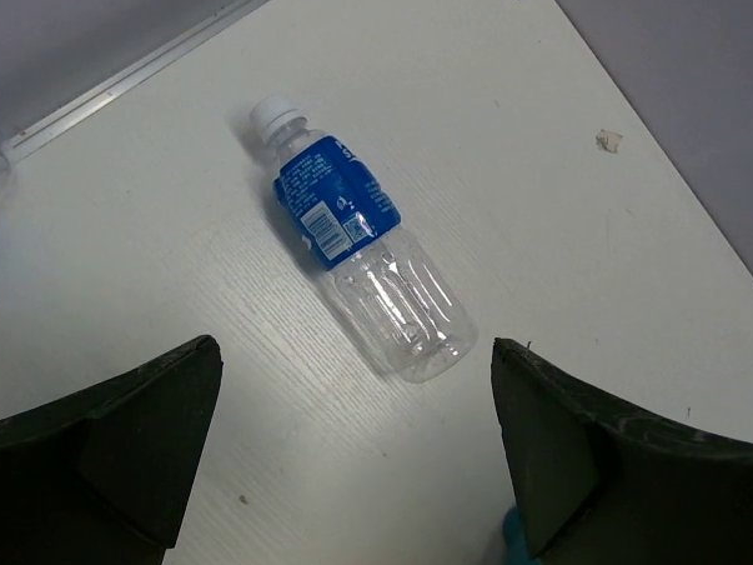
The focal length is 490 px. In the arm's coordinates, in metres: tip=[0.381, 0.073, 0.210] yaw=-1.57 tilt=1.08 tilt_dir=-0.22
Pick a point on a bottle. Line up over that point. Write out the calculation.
Bottle: pixel (403, 310)
Where the gripper would land: (255, 360)
Offset right in the picture ≈ 0.106 m
Offset up in the picture ≈ 0.037 m
Picture right, in the arm's axes = (cos(yaw), sin(yaw)) = (cos(-1.57), sin(-1.57)) = (0.001, -1.000)
Picture up, in the arm's axes = (-sin(yaw), cos(yaw)) = (1.000, 0.001)
Move = offset right * picture right + offset up * picture up = 0.106 * (0.001, -1.000) + 0.037 * (1.000, 0.001) = (0.037, -0.106) m
New position = tip + move = (0.381, 0.073) + (0.037, -0.106) = (0.418, -0.033) m
Length of the move = sqrt(0.037^2 + (-0.106)^2) = 0.112 m
Lined up to begin with (within 0.02 m)? 0.112 >= 0.02, so no
